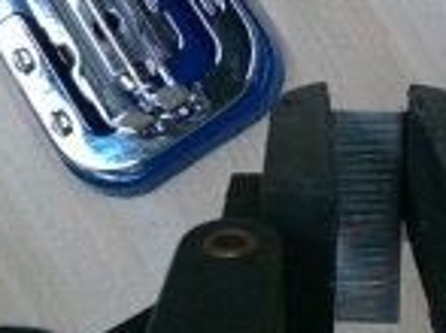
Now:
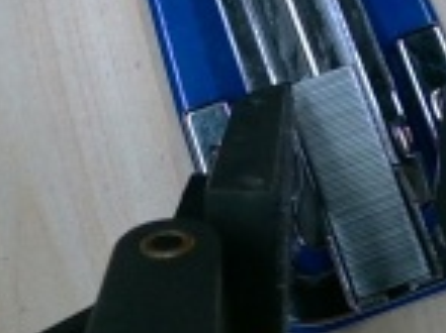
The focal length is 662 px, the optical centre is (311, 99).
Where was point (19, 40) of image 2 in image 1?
out of view
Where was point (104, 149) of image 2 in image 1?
out of view
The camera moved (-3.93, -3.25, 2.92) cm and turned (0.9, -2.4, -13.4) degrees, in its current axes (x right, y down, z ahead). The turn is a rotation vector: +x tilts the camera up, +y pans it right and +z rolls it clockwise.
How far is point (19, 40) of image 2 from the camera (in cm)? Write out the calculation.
Same point in image 1: out of view, so can't triangulate
Estimated depth ≈ 14.8 cm
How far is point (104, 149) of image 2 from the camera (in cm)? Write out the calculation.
Same point in image 1: out of view, so can't triangulate
Estimated depth ≈ 14.3 cm
